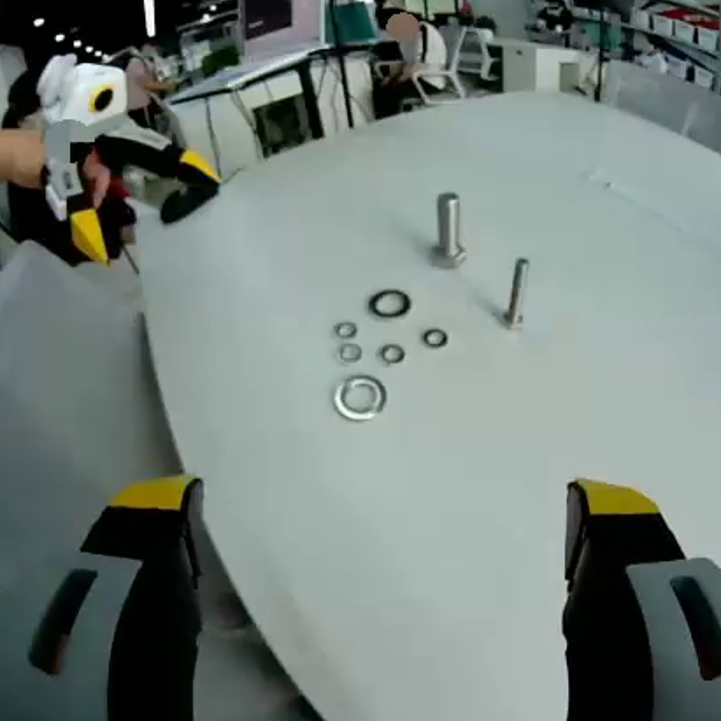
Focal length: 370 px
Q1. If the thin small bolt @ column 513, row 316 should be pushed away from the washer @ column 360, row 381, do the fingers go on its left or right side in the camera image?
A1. Left

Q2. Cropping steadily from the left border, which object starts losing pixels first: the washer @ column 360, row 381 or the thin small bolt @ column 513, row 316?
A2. The washer

